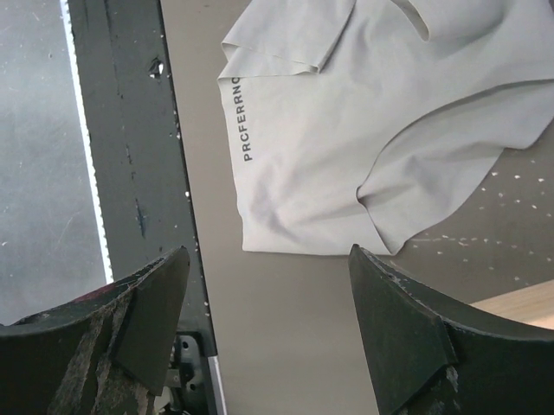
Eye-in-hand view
[request] Depth reading at the point at (517, 22)?
Options: 10.5 cm | 19.6 cm | 36.6 cm | 5.6 cm
[reply] 19.6 cm
[request] depth from camera for the point at (102, 130)
Options: 34.3 cm | 200.7 cm | 111.4 cm | 61.8 cm
[reply] 34.3 cm
[request] Estimate how far from the lens the point at (273, 298) is.
Options: 50.8 cm | 28.1 cm
[reply] 28.1 cm
[request] How far from the point at (517, 22) is the point at (267, 223)?
Options: 20.8 cm | 34.0 cm
[reply] 20.8 cm
[request] Range to the point at (254, 385)?
Options: 15.1 cm | 29.7 cm
[reply] 29.7 cm
[request] Distance of the point at (219, 393) from the lens?
Options: 68.5 cm | 31.4 cm | 14.4 cm | 6.6 cm
[reply] 31.4 cm
[request] What's the depth to the point at (267, 223)?
Options: 49.7 cm | 15.5 cm | 27.8 cm
[reply] 27.8 cm
